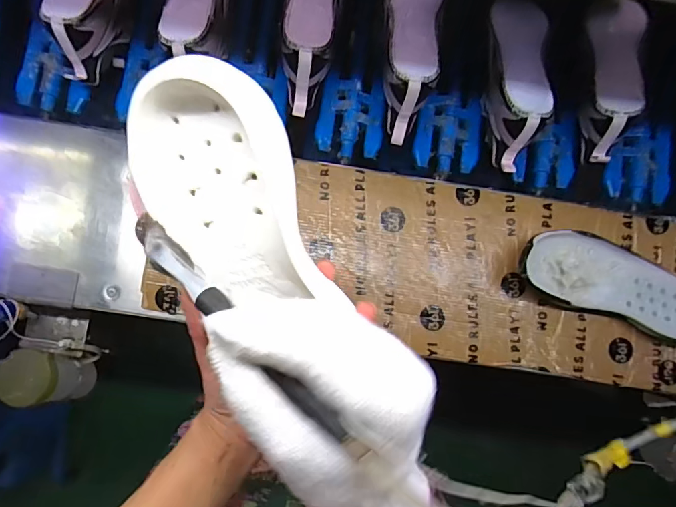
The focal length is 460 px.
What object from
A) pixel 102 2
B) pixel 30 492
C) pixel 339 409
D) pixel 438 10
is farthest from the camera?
pixel 30 492

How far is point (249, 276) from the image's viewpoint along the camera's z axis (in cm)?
27.8

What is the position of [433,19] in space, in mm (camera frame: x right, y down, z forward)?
(119, -296, 619)

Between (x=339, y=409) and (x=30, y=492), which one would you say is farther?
(x=30, y=492)

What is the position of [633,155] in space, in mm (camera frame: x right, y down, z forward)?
(417, -136, 691)

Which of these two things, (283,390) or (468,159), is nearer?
(283,390)

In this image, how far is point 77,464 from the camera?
44.91 inches

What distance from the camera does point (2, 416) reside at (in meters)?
0.92

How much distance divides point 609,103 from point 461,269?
268mm

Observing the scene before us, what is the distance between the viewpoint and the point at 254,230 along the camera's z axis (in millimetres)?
266

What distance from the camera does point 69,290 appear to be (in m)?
0.56

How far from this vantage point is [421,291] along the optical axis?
0.62 meters

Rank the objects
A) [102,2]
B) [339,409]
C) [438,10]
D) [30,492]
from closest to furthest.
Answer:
[339,409] → [102,2] → [438,10] → [30,492]

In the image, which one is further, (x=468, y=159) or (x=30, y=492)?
(x=30, y=492)

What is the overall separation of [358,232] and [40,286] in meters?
0.41

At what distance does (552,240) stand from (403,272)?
0.19 meters

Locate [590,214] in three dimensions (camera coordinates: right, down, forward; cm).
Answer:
(33.7, -5.0, 64.6)

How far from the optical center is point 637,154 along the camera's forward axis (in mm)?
690

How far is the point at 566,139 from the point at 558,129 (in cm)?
1.9

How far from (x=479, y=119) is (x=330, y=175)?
0.23 metres

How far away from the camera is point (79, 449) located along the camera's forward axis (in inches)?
45.17

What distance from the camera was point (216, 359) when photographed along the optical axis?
0.21 m

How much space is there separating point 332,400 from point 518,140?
20.36 inches
